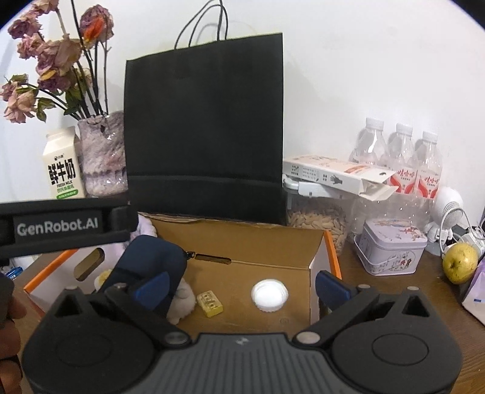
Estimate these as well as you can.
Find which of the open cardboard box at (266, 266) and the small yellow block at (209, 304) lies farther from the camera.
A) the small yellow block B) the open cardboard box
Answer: B
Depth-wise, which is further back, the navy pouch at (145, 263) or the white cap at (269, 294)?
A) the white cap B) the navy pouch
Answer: A
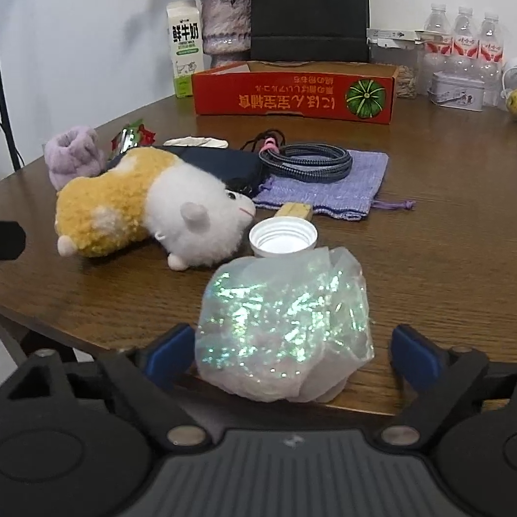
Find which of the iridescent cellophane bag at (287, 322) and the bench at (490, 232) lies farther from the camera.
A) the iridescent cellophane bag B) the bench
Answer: B
